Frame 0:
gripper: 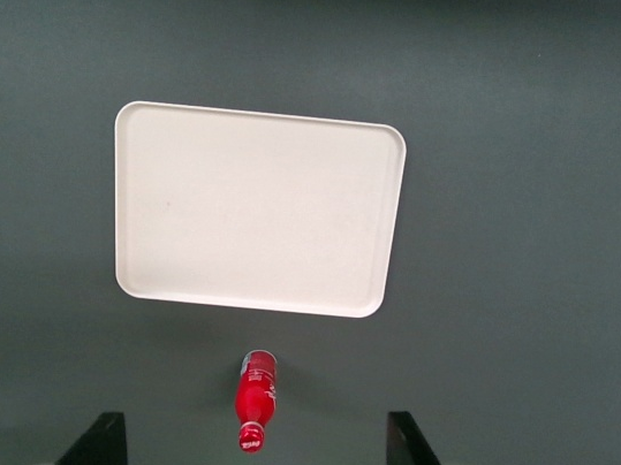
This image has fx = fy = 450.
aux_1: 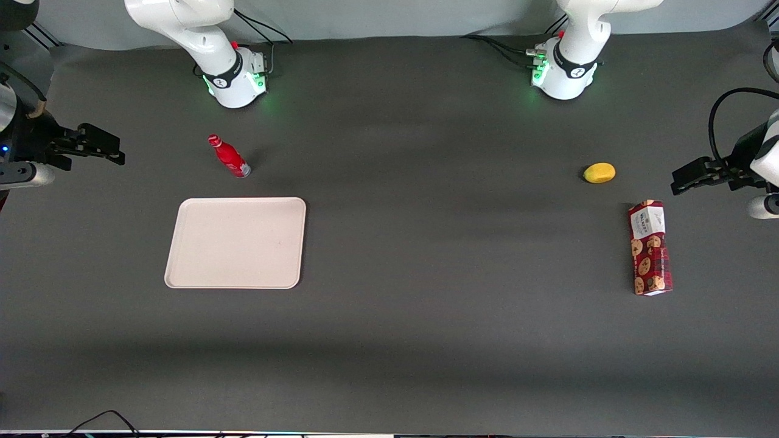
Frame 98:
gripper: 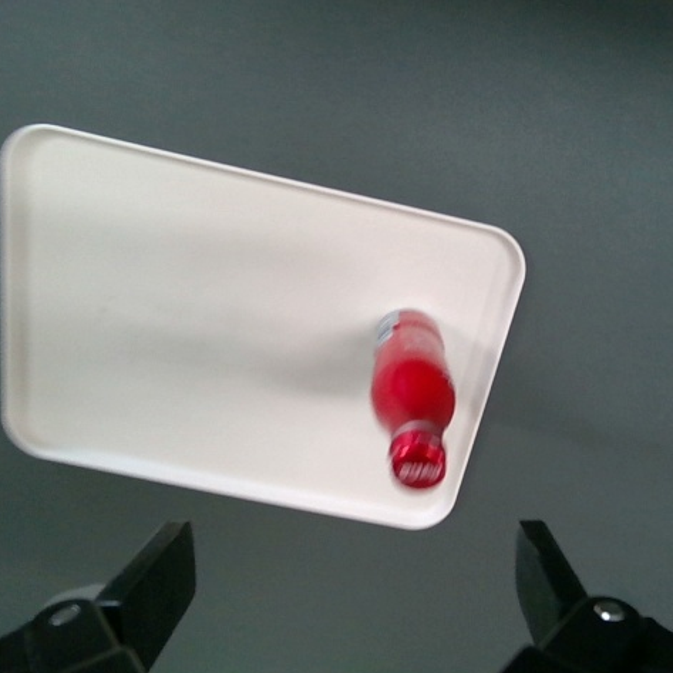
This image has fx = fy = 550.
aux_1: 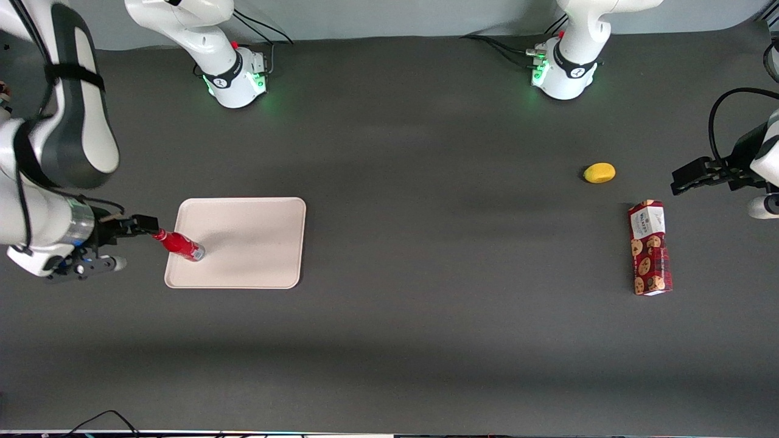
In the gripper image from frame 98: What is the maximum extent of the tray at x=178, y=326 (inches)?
15.4

